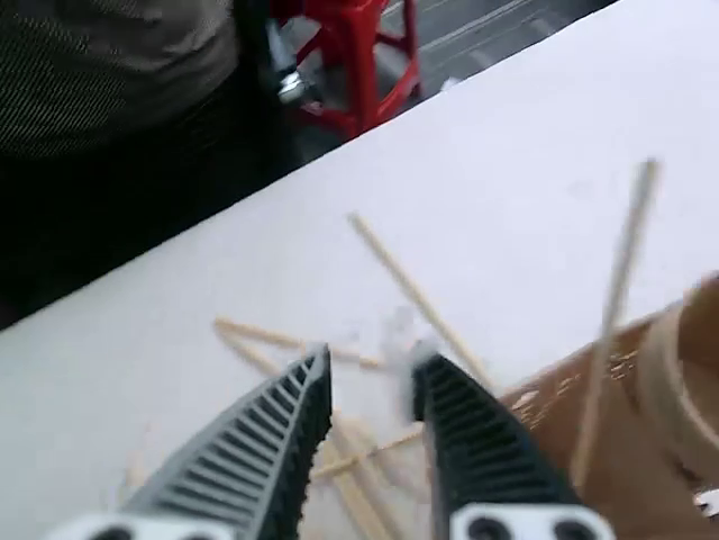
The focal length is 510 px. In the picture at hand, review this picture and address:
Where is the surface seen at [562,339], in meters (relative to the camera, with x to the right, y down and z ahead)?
(0.144, 0.048, 0.363)

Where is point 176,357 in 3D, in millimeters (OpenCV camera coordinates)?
(-138, 64, 383)

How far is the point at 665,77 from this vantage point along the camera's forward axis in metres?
0.479

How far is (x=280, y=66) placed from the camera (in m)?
0.681

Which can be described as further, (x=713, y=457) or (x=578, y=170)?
(x=578, y=170)

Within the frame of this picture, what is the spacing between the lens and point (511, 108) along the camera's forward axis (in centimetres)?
47.8

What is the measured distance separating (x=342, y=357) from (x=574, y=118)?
305 millimetres

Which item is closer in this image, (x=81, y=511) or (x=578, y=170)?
(x=81, y=511)

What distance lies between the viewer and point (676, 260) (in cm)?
38.5

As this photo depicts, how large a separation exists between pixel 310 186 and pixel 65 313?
0.227 meters

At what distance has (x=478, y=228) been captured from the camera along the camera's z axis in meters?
0.415

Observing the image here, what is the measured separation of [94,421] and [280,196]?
227 mm

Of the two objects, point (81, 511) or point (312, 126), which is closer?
point (81, 511)

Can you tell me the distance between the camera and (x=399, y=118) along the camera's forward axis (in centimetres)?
48.5

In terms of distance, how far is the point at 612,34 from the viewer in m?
0.514

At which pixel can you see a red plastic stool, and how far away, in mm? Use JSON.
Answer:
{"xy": [343, 51], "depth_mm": 1224}

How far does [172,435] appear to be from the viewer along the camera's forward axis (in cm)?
35.3

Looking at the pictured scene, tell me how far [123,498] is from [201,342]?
114mm
